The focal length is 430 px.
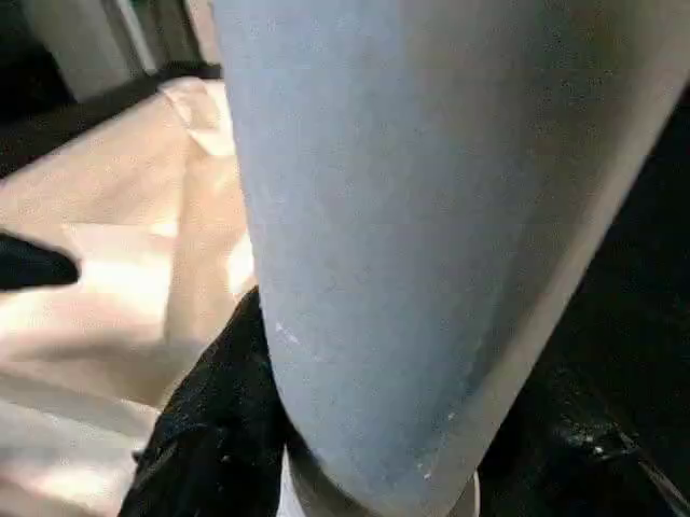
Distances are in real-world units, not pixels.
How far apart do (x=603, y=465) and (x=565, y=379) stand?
1.6 cm

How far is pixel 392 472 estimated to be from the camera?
7.3 centimetres

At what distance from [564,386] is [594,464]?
0.045 feet

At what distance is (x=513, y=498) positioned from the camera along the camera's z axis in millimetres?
76

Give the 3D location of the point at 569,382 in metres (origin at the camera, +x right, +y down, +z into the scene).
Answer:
(0.039, 0.021, 0.073)

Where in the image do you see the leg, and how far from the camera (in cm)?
(431,215), 4.5 cm

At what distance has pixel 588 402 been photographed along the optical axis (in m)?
0.070

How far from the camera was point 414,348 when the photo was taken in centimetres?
5.6

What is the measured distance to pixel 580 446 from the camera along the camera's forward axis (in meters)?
0.065

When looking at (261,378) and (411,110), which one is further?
(261,378)

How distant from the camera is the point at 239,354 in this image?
0.076 metres

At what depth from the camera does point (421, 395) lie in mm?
62

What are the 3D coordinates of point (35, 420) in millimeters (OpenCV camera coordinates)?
(-171, 88, 233)

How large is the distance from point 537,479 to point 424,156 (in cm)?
6.1

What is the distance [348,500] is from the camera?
80mm

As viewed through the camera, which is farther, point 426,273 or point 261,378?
point 261,378

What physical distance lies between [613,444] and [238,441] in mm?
57
